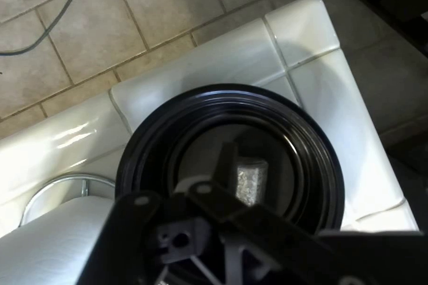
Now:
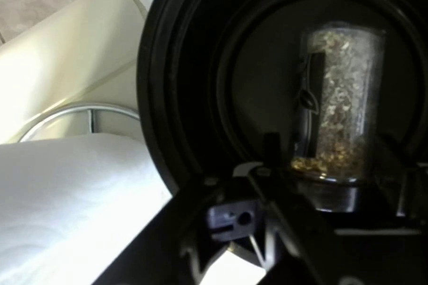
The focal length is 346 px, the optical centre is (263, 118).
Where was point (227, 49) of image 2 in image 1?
[177, 151]
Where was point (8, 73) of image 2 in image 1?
[29, 150]
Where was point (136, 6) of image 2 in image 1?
[118, 115]
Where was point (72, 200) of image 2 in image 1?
[78, 265]
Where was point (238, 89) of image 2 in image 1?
[182, 175]
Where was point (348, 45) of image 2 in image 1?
[242, 173]
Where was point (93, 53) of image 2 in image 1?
[87, 142]
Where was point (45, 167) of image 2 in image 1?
[63, 245]
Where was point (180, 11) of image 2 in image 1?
[144, 146]
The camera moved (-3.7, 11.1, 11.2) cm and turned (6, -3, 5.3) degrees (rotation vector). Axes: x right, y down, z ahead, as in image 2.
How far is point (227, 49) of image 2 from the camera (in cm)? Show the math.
Match in image 1: (177, 151)
Lens distortion: small
Without the rotation = (177, 151) rotated by (-6, 3, -5.3) degrees = (200, 195)
Disparity in y = 195 - 49 = 146 px
Pixels from centre = 195 - 118 = 77 px
Depth = (focal length * move down - pixels from centre * move ahead) / disparity = (346 * 11.1 - 77 * 11.2) / 146 = (3840.6 - 862.4) / 146 = 2978.2 / 146 = 20.4 cm
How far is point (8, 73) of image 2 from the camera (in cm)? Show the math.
Match in image 1: (29, 150)
Lens distortion: small
Without the rotation = (29, 150) rotated by (-6, 3, -5.3) degrees = (56, 206)
Disparity in y = 206 - 73 = 133 px
Pixels from centre = 206 - 118 = 88 px
Depth = (focal length * move down - pixels from centre * move ahead) / disparity = (346 * 11.1 - 88 * 11.2) / 133 = (3840.6 - 985.6) / 133 = 2855 / 133 = 21.5 cm
